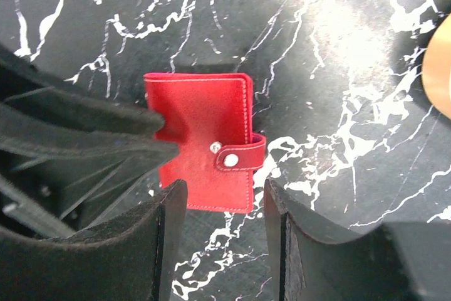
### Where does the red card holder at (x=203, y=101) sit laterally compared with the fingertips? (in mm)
15mm to the left

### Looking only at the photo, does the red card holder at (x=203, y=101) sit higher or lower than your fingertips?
higher

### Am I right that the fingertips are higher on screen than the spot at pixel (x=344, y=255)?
yes

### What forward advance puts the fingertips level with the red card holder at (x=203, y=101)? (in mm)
62mm

